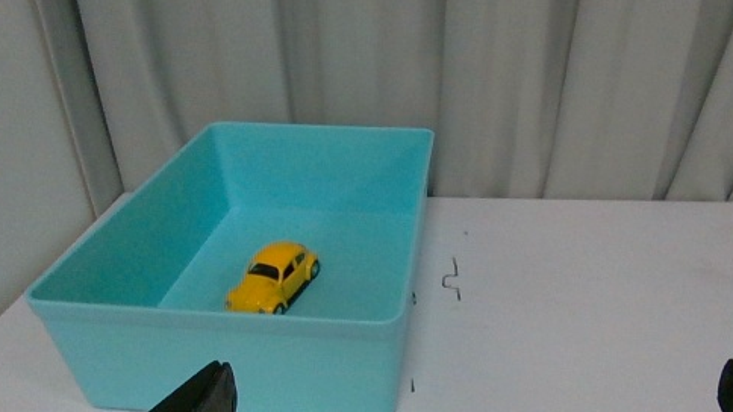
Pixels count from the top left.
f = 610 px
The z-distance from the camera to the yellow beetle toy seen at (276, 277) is 49.3 cm.
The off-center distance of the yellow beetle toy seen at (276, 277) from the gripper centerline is 12.1 cm to the left.
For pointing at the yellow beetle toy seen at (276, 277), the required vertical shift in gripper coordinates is down.
